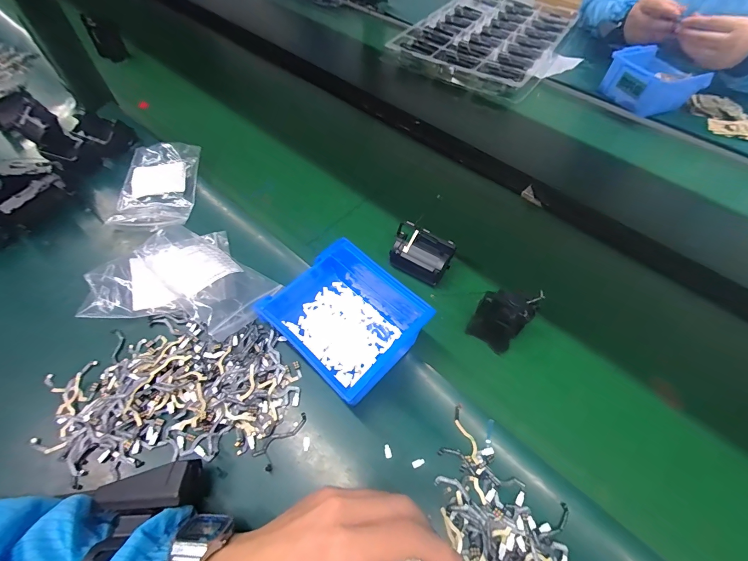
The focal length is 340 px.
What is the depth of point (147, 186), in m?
0.45
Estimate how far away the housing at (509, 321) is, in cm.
34.5
